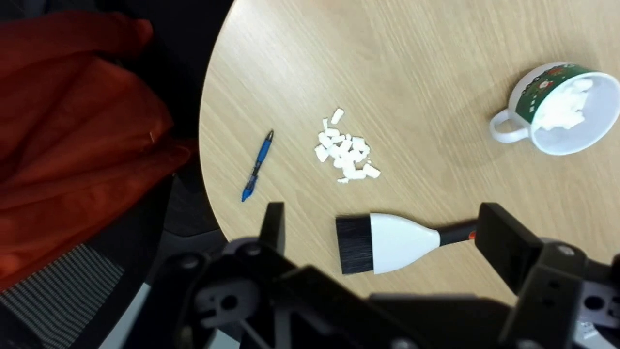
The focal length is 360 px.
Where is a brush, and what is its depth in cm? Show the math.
Position in the image: (384, 241)
Opposite edges: (338, 244), (456, 242)
Span in pixels = sqrt((456 - 338)^2 + (244 - 242)^2) = 118 px
Real span ≈ 21.9 cm
Distance from the camera = focal length * real span / span in pixels = 360 * 21.9 / 118 = 66.8 cm
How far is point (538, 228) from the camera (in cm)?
70.2
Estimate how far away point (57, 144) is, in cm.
46.9
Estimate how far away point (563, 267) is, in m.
0.105
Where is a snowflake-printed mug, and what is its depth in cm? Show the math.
Position in the image: (558, 141)
Opposite edges: (546, 152), (568, 62)
Span in pixels = sqrt((568 - 546)^2 + (152 - 62)^2) = 93 px
Real span ≈ 12.2 cm
Distance from the camera = focal length * real span / span in pixels = 360 * 12.2 / 93 = 47.2 cm
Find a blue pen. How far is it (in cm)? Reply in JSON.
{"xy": [248, 190], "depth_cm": 59.8}
